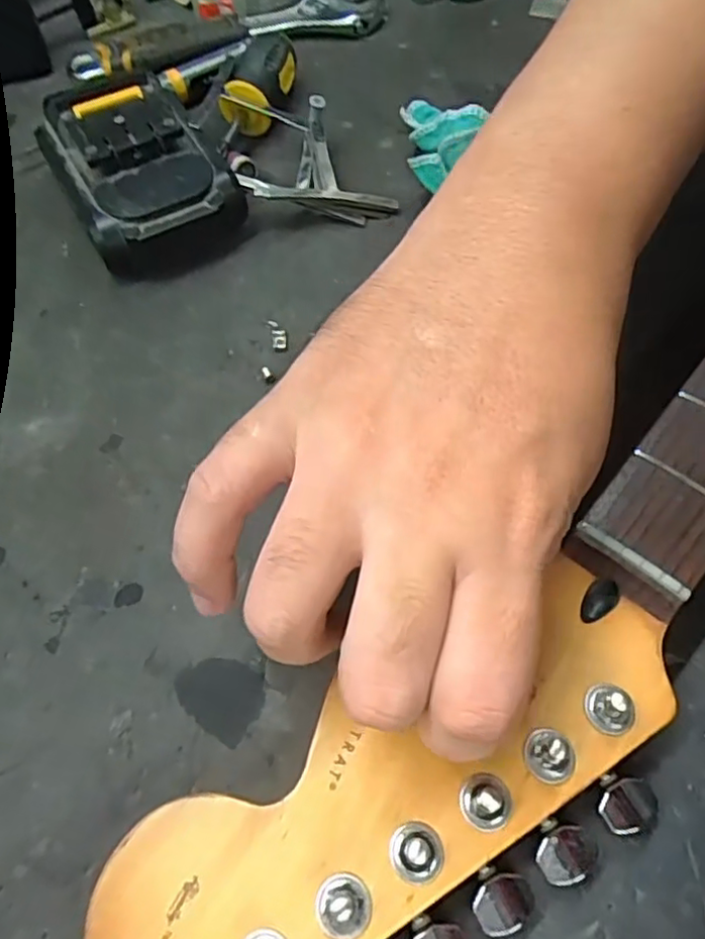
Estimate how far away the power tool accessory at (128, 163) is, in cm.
31.2
